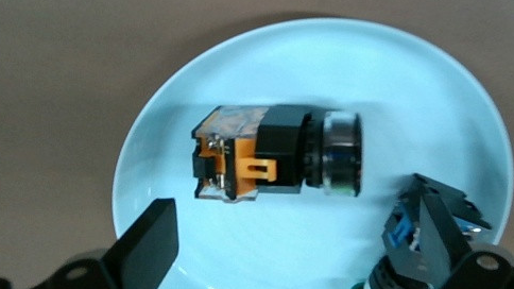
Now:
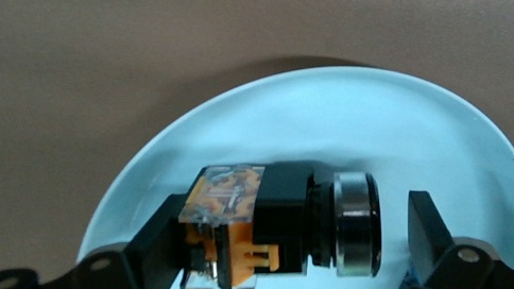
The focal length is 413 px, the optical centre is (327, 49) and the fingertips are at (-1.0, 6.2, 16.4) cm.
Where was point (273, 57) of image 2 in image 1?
[272, 12]
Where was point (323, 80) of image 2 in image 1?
[317, 31]
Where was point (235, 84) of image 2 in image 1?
[240, 34]
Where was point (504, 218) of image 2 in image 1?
[483, 162]
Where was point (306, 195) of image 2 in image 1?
[301, 125]
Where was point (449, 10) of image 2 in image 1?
out of view
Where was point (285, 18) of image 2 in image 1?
out of view
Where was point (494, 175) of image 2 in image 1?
[473, 123]
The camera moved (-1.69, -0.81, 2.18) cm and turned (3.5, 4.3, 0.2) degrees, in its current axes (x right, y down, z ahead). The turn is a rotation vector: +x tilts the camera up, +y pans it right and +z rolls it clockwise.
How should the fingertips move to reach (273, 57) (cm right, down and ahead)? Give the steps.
Same point in image 1: (272, 12)
Lens distortion: small
Corrected for the turn = (272, 12) rotated by (-3.5, -4.3, -0.2) degrees = (240, 37)
Disparity in x = 240 - 273 = -33 px
Pixels from centre = 240 - 327 = -87 px
Depth = (focal length · move right - pixels from centre · move ahead) / disparity = (413 · (-1.69) - (-87) · 2.18) / (-33) = (-697.97 - (-189.66)) / (-33) = -508.31 / (-33) = 15.4 cm
Right of the camera = (x - centre x) · depth / focal length = (273 - 327) · 15.4 / 413 = -2.0 cm
Down from the camera = (y - centre y) · depth / focal length = (57 - 49) · 15.4 / 413 = 0.3 cm
Offset = (right, down, depth) - fingertips = (-2.0, 0.3, 15.4) - (-1.0, 6.2, 16.4) = (-1.0, -5.9, -1.0) cm
Between the fingers? no
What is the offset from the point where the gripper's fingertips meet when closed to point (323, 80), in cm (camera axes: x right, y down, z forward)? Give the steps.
Same point in image 1: (317, 31)
Lens distortion: small
Corrected for the turn = (317, 31) rotated by (-3.5, -4.3, -0.2) degrees = (286, 56)
Disparity in x = 286 - 323 = -37 px
Pixels from centre = 286 - 327 = -41 px
Depth = (focal length · move right - pixels from centre · move ahead) / disparity = (413 · (-1.69) - (-41) · 2.18) / (-37) = (-697.97 - (-89.38)) / (-37) = -608.59 / (-37) = 16.4 cm
Right of the camera = (x - centre x) · depth / focal length = (323 - 327) · 16.4 / 413 = -0.2 cm
Down from the camera = (y - centre y) · depth / focal length = (80 - 49) · 16.4 / 413 = 1.2 cm
Offset = (right, down, depth) - fingertips = (-0.2, 1.2, 16.4) - (-1.0, 6.2, 16.4) = (0.8, -5.0, 0.0) cm
Between the fingers? no
